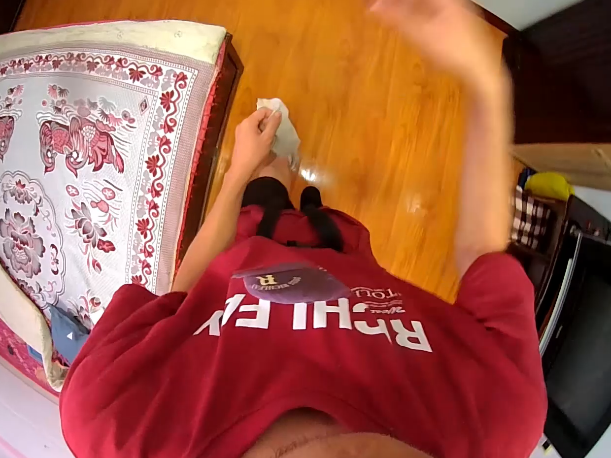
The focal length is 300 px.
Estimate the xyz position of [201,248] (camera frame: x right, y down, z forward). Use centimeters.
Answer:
(-15.7, 3.0, 44.1)

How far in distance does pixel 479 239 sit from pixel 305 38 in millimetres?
1269

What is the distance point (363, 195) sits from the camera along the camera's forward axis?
1416 mm

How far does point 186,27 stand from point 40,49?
2.237ft

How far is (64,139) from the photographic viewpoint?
857 millimetres

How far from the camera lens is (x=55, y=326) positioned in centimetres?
91.1

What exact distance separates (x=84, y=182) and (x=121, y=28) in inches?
23.65

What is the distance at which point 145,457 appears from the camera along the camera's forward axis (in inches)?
5.16

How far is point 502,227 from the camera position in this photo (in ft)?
1.027

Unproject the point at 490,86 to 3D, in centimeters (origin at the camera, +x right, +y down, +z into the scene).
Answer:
(18.5, -13.5, 23.1)

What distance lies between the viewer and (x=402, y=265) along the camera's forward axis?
4.962ft

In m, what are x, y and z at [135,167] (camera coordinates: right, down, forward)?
(-0.592, -0.215, 0.919)

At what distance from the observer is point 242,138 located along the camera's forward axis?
19.46 inches

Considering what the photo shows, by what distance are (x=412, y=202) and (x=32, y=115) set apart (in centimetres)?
179.0

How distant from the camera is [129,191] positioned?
3.081 ft

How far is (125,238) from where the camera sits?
97.2cm
